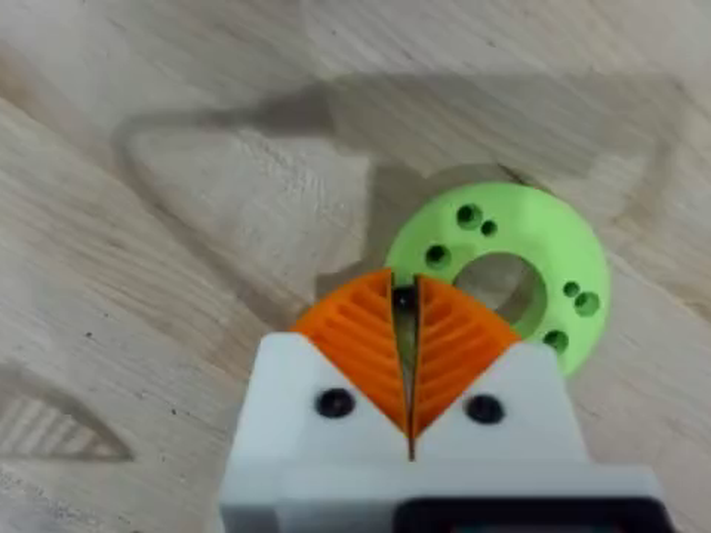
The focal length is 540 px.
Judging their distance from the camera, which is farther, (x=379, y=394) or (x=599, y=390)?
(x=599, y=390)

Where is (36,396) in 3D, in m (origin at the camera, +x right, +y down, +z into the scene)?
(-0.133, 0.054, 0.238)

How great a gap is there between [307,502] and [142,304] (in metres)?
0.147

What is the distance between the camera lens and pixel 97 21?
0.205 m

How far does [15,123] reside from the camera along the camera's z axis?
214 mm

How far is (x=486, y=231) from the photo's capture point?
0.202m

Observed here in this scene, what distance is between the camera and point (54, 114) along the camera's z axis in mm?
213

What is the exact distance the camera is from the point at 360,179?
21.6cm

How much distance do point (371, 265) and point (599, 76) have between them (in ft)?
0.386

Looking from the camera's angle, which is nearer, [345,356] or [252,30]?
[345,356]

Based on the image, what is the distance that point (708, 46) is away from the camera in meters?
0.202

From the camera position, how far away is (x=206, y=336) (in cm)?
23.1

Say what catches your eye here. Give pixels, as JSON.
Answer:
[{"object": "green ring disc", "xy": [511, 274]}, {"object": "screw", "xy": [403, 301]}]

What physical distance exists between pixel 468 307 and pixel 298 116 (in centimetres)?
10.0

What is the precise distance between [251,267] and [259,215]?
0.85 inches

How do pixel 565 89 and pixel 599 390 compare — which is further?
pixel 599 390

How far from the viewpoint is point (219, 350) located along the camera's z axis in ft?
0.761

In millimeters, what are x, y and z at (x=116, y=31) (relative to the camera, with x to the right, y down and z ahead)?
(-88, -87, 206)
